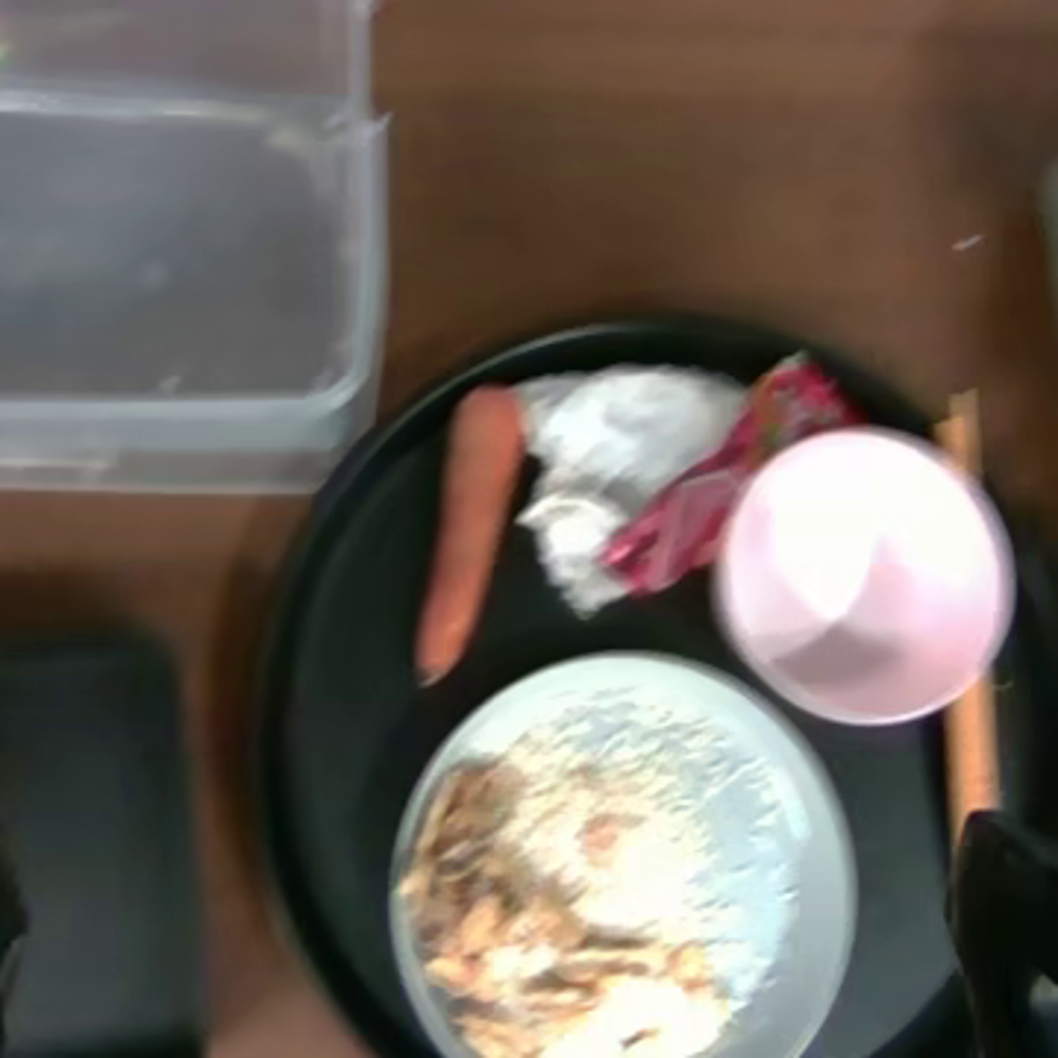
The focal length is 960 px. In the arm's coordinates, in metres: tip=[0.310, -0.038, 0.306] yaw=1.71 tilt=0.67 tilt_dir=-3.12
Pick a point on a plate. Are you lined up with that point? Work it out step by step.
Plate: at (627, 865)
Where the gripper would land, going straight down: (422, 763)
Offset right in the picture ≈ 0.084 m
Offset up in the picture ≈ -0.040 m
Picture right, in the arm's axes = (cos(yaw), sin(yaw)) = (cos(1.71), sin(1.71)) = (-0.139, 0.990)
Picture up, in the arm's axes = (-sin(yaw), cos(yaw)) = (-0.990, -0.139)
Move = offset right × picture right + offset up × picture up = 0.084 × (-0.139, 0.990) + (-0.040) × (-0.990, -0.139) = (0.028, 0.089) m
Goal = tip + move = (0.310, -0.038) + (0.028, 0.089) = (0.338, 0.051) m
Distance to move = √(0.028² + 0.089²) = 0.093 m
Lined up (within 0.02 m)? 0.093 ≥ 0.02, so no
